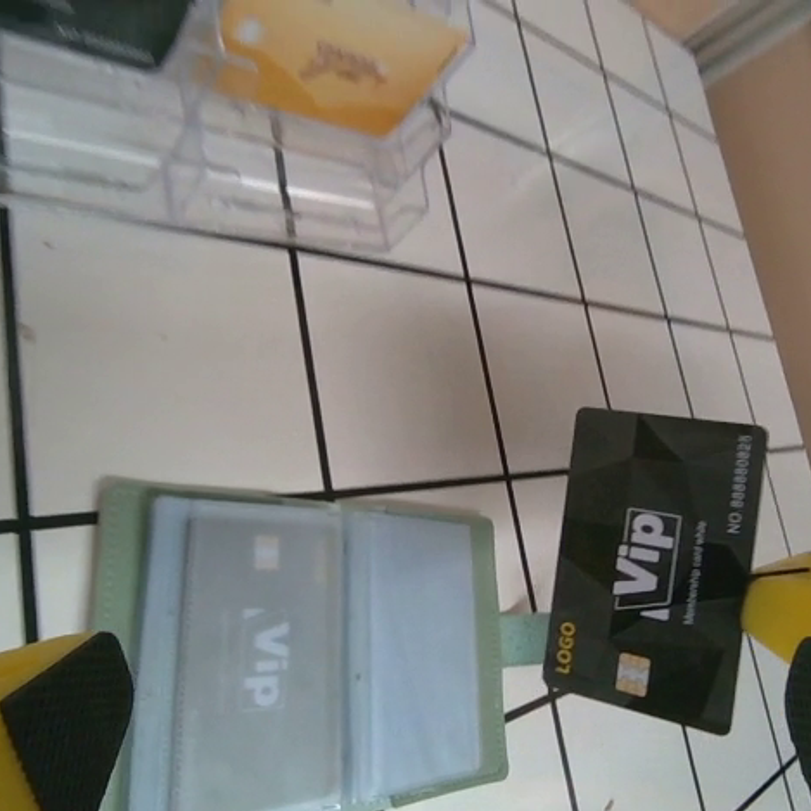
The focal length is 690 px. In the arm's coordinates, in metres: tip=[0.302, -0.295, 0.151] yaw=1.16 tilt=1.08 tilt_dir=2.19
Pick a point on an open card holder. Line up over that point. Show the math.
Open card holder: pixel (305, 666)
Spot straight below the gripper: (107, 684)
Error right in the image ≈ 0.057 m
Error up in the image ≈ 0.006 m
Image right, in the arm's axes = (cos(yaw), sin(yaw)) = (cos(1.16), sin(1.16)) = (0.399, 0.917)
Image up, in the arm's axes = (-sin(yaw), cos(yaw)) = (-0.917, 0.399)
Move = error right * image right + error up * image up = 0.057 * (0.399, 0.917) + 0.006 * (-0.917, 0.399) = (0.017, 0.055) m
Target = tip + move = (0.302, -0.295) + (0.017, 0.055) = (0.319, -0.240) m
Length of the move = sqrt(0.017^2 + 0.055^2) = 0.058 m
Lined up to begin with (within 0.02 m)? 0.058 >= 0.02, so no
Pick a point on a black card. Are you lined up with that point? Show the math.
Black card: pixel (659, 588)
Spot straight below the gripper: (107, 684)
Error right in the image ≈ 0.104 m
Error up in the image ≈ 0.025 m
Image right, in the arm's axes = (cos(yaw), sin(yaw)) = (cos(1.16), sin(1.16)) = (0.399, 0.917)
Image up, in the arm's axes = (-sin(yaw), cos(yaw)) = (-0.917, 0.399)
Move = error right * image right + error up * image up = 0.104 * (0.399, 0.917) + 0.025 * (-0.917, 0.399) = (0.019, 0.105) m
Target = tip + move = (0.302, -0.295) + (0.019, 0.105) = (0.321, -0.190) m
Length of the move = sqrt(0.019^2 + 0.105^2) = 0.107 m
Lined up (within 0.02 m)? 0.107 >= 0.02, so no
